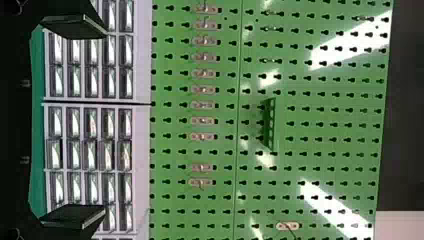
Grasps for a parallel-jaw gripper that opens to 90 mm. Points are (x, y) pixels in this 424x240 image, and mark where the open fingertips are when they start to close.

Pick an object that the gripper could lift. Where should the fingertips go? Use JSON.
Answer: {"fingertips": [[262, 126], [282, 120]]}

